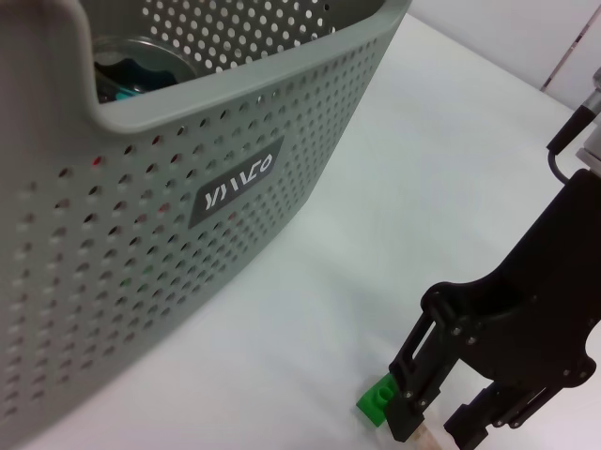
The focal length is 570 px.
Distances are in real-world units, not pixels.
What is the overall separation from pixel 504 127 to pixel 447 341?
0.464 metres

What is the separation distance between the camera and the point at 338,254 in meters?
0.374

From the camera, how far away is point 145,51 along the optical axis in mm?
399

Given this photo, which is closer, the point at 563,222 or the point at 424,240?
the point at 563,222

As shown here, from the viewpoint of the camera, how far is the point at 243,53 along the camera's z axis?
404mm

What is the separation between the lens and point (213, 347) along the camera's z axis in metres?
0.289

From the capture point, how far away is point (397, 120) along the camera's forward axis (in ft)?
1.796

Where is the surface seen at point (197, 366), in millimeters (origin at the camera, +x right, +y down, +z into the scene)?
(-47, 67, 278)

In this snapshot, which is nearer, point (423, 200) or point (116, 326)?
point (116, 326)

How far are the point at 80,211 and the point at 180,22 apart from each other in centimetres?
30.1

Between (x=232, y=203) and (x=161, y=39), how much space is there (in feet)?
0.799

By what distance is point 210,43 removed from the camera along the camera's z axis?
413mm

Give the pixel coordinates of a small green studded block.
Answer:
(377,404)

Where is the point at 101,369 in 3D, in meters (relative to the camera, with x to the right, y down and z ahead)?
(-0.078, 0.057, 0.234)

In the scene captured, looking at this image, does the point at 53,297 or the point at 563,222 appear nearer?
the point at 53,297

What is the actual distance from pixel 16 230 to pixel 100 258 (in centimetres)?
4.0

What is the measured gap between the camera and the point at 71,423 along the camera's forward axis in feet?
0.781

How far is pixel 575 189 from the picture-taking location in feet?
0.651
